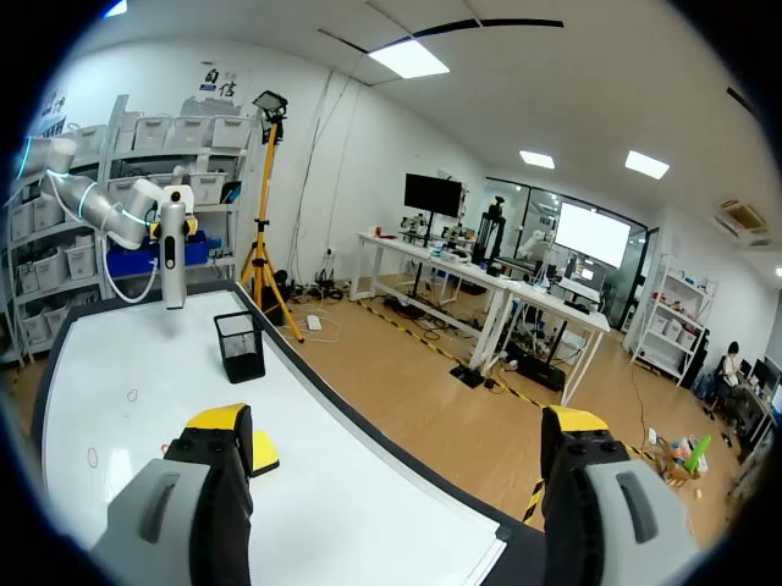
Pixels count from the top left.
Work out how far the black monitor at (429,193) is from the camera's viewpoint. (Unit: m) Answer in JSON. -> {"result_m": 2.406}
